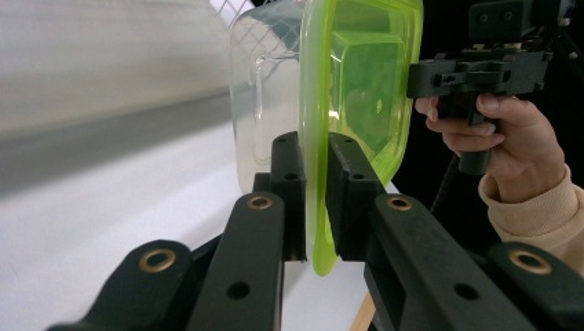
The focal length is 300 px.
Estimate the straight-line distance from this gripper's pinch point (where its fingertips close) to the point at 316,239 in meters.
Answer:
0.03

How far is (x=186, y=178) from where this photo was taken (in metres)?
0.28

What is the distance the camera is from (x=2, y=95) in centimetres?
21.1

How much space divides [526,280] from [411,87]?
0.635 feet

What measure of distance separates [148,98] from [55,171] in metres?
0.11

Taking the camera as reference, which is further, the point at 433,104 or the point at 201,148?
the point at 201,148

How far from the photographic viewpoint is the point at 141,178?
0.828 ft

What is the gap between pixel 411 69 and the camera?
21.5cm

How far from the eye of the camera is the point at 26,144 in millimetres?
211

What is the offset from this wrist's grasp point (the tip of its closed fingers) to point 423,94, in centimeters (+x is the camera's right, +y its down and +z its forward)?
(9.1, -4.7, 11.0)

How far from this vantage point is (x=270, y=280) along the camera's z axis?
53 millimetres

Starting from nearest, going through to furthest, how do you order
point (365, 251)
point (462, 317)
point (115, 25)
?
point (462, 317) < point (365, 251) < point (115, 25)

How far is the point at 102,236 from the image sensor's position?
0.696ft

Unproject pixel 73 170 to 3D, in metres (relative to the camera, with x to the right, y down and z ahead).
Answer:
(-0.163, 0.003, 0.222)

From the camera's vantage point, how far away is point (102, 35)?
0.955 ft

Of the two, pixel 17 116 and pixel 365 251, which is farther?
pixel 17 116

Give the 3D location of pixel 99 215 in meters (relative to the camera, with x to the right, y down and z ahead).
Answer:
(-0.141, 0.037, 0.218)

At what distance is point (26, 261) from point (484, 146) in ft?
1.16

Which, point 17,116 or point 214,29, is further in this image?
point 214,29

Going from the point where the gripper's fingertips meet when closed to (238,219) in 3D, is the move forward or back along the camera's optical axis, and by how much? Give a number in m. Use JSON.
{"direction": "back", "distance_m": 0.039}

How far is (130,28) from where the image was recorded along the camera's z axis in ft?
1.04

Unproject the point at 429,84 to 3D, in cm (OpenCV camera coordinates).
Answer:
(10.0, -5.9, 21.9)

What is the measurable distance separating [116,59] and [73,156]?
11.3 centimetres

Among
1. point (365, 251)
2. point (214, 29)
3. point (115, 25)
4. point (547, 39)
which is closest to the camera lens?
point (365, 251)

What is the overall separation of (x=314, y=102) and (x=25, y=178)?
0.22 m

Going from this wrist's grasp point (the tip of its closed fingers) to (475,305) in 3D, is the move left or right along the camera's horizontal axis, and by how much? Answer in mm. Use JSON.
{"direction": "right", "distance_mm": 24}

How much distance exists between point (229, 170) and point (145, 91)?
113mm
